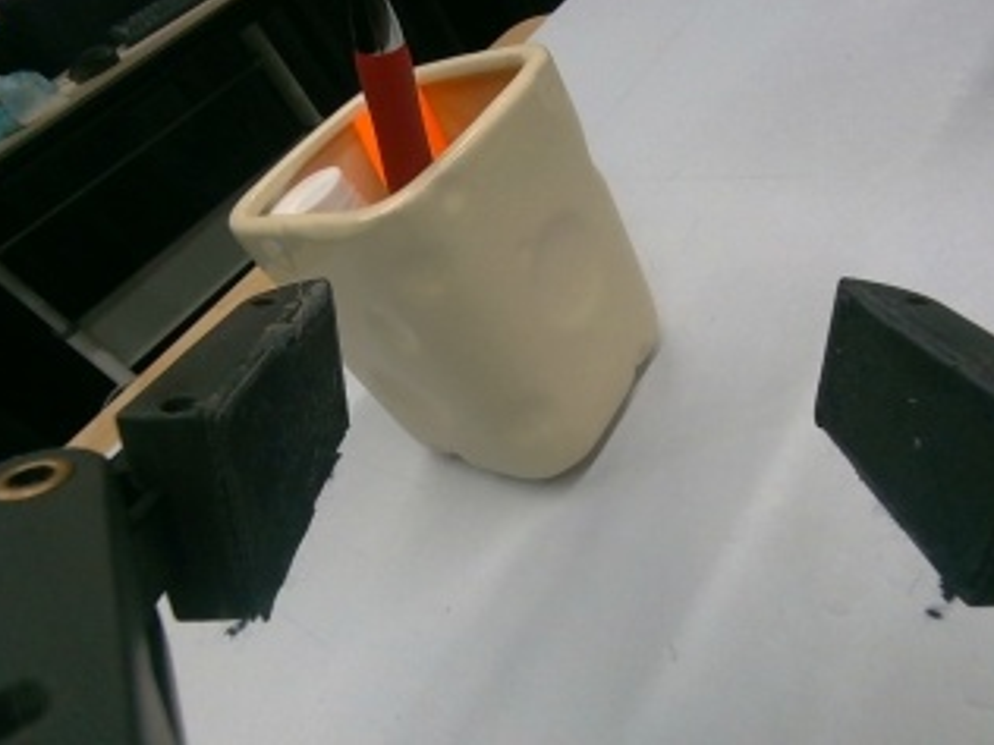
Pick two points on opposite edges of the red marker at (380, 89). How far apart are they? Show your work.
Actual size ≈ 1.1 cm
Opposite edges: (362, 93), (414, 83)
Size in pixels = sqrt((414 - 362)^2 + (93 - 83)^2) = 53 px
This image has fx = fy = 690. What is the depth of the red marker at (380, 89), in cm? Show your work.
Distance from the camera = focal length * actual size / size in pixels = 690 * 1.1 / 53 = 14.3 cm
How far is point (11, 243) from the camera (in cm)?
132.4
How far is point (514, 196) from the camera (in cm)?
16.7
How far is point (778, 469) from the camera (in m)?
0.191
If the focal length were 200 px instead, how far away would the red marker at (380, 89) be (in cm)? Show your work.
Distance from the camera = focal length * actual size / size in pixels = 200 * 1.1 / 53 = 4.2 cm
